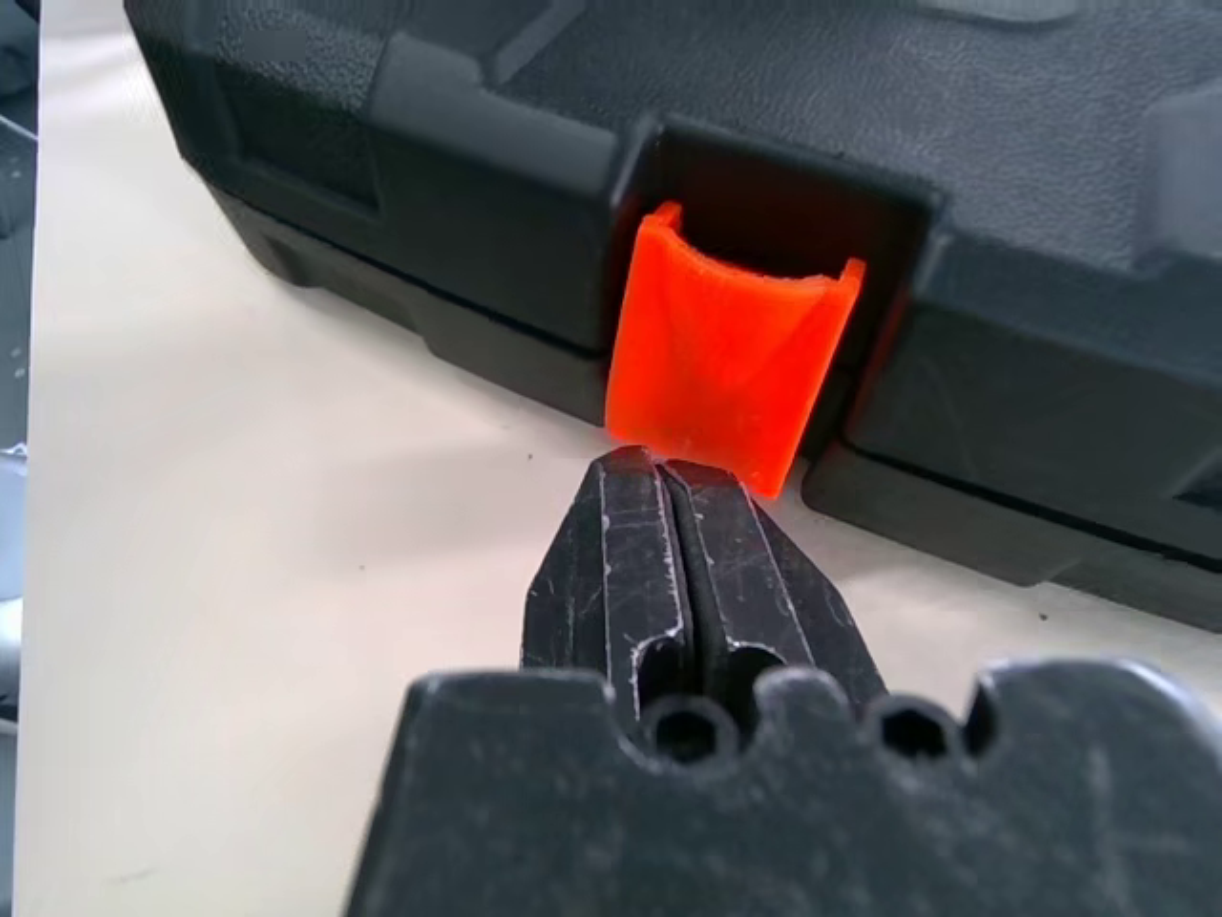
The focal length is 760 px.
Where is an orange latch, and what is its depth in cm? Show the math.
Location: (736, 377)
Endpoints: (620, 306), (824, 383)
Size in the image = sqrt((824 - 620)**2 + (383 - 306)**2) = 218 px
Actual size ~ 2.7 cm
Distance = focal length * actual size / size in the image = 760 * 2.7 / 218 = 9.4 cm
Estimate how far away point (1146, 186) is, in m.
0.084
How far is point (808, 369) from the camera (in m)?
0.089
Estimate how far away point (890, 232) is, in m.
0.086
